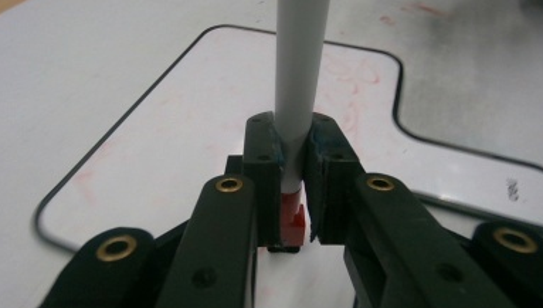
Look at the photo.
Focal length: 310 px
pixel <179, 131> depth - 19 centimeters.
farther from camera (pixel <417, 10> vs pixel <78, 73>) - Pixel <417, 10>.
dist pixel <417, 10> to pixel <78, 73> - 29 centimeters.
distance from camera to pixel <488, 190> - 15 centimeters.
